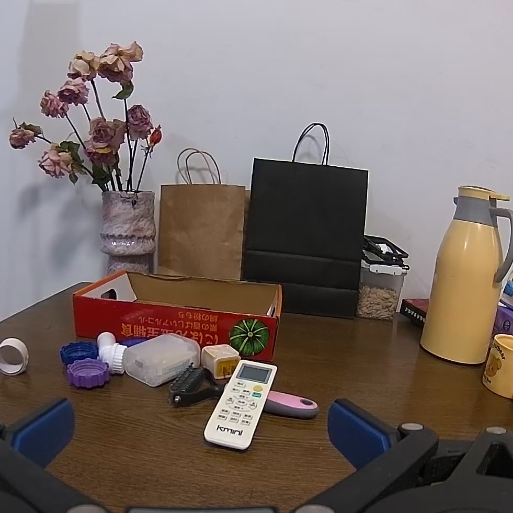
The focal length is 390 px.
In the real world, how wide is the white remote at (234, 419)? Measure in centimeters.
Approx. 4.6 cm.

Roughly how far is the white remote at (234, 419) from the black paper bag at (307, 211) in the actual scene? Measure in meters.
Approx. 0.551 m.

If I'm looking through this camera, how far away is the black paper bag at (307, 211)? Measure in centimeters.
Approx. 78.6 cm.

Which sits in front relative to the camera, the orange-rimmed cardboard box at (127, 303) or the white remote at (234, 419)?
The white remote.

